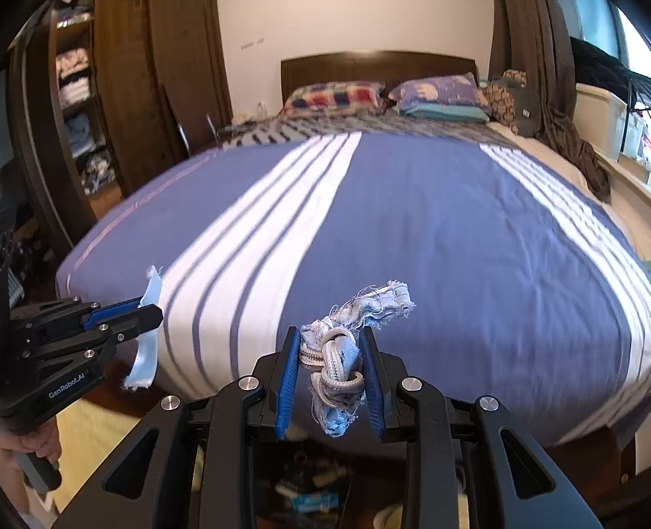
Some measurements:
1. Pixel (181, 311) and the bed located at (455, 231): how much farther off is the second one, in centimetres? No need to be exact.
6
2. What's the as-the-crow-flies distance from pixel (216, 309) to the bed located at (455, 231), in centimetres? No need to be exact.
32
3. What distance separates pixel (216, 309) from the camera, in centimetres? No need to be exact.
27
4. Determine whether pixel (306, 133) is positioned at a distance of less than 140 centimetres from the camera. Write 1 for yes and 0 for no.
1
